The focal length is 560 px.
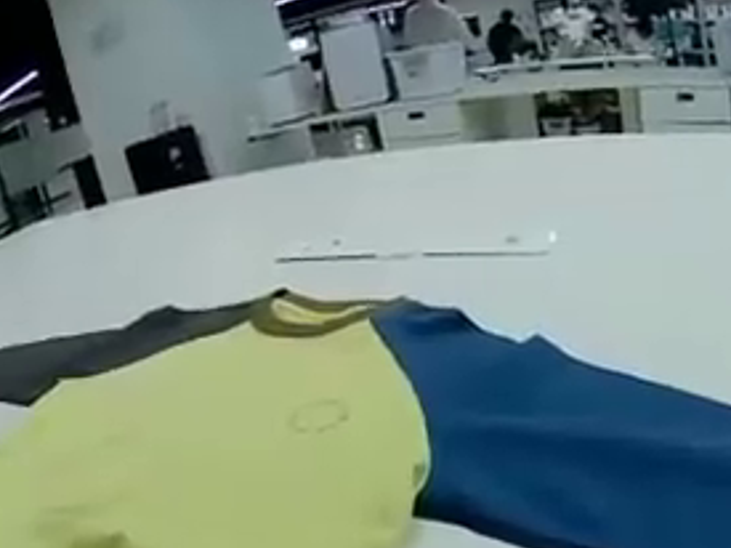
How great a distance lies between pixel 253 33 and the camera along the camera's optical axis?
318.7cm

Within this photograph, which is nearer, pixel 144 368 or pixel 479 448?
pixel 479 448

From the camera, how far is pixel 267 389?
0.351 meters

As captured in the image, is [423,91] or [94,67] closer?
[423,91]

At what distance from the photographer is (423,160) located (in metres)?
1.003

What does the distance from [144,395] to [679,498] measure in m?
0.347

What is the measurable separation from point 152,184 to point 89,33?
1121 millimetres

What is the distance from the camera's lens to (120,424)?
344mm

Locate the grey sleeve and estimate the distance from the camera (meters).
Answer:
(59, 363), 0.477 meters

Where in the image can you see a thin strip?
(416, 243)

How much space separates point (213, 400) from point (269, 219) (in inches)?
19.73

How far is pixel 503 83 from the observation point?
2.632 m

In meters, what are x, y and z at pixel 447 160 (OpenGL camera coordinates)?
(0.146, 0.200, -0.969)

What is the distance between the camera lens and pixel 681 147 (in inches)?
31.42

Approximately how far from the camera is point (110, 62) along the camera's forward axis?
9.459 feet

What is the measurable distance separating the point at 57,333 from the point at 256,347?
0.304 m

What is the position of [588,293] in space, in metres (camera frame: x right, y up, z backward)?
(0.167, -0.012, -0.396)

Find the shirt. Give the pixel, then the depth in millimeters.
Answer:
[232,456], 289 millimeters

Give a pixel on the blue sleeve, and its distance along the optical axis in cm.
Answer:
(711, 496), 19.3 cm

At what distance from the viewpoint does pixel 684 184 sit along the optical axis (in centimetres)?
60.7

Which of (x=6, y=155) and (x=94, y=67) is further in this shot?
(x=6, y=155)
